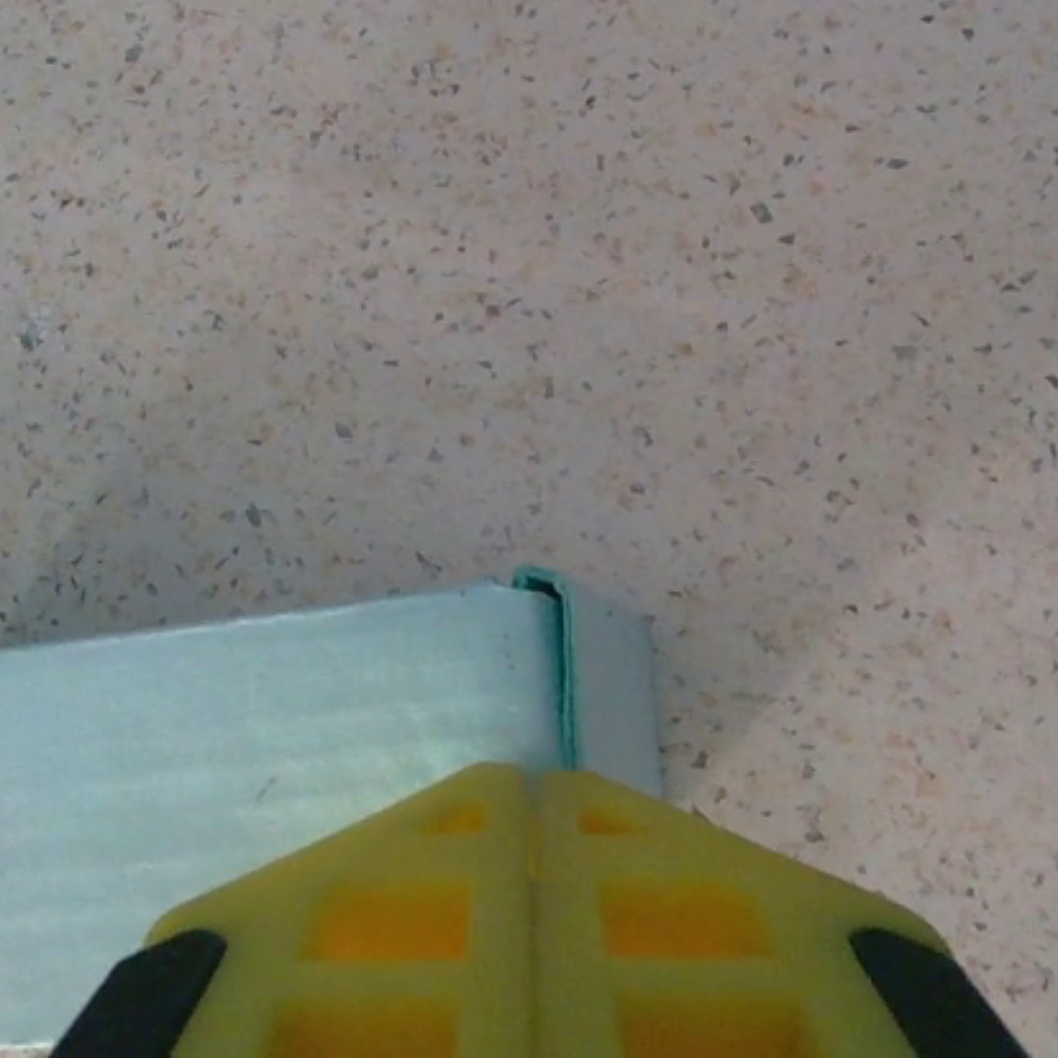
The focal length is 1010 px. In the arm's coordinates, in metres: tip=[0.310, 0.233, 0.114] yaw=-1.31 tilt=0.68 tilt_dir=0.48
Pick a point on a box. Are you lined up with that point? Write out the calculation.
Box: at (80, 777)
Where the gripper would land if lowered vertically: (620, 746)
Offset right in the image ~ -0.050 m
Offset up in the image ~ 0.003 m
Image right, in the arm's axes = (cos(yaw), sin(yaw)) = (cos(-1.31), sin(-1.31)) = (0.258, -0.966)
Image up, in the arm's axes = (-sin(yaw), cos(yaw)) = (0.966, 0.258)
Move = offset right * image right + offset up * image up = -0.050 * (0.258, -0.966) + 0.003 * (0.966, 0.258) = (-0.010, 0.049) m
Goal = tip + move = (0.310, 0.233) + (-0.010, 0.049) = (0.300, 0.282) m
Length of the move = sqrt((-0.010)**2 + 0.049**2) = 0.050 m
Lined up (within 0.02 m)? 0.050 >= 0.02, so no
